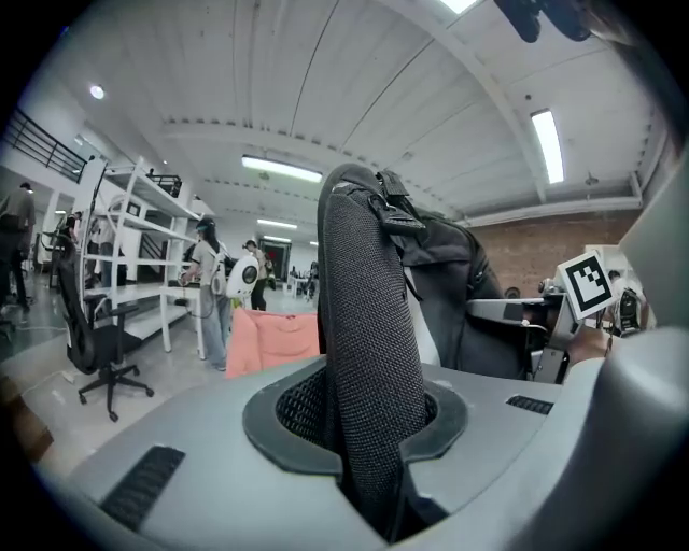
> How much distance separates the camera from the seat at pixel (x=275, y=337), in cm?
About 82.6 centimeters.
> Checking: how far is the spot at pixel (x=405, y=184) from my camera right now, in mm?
About 2686 millimeters.
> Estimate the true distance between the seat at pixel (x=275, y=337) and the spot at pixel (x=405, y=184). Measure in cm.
About 311.3 centimeters.
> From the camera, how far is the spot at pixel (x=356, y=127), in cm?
About 162.0 centimeters.
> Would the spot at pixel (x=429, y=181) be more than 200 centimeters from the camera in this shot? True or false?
True.
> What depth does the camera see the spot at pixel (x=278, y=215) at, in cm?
About 515.7 centimeters.
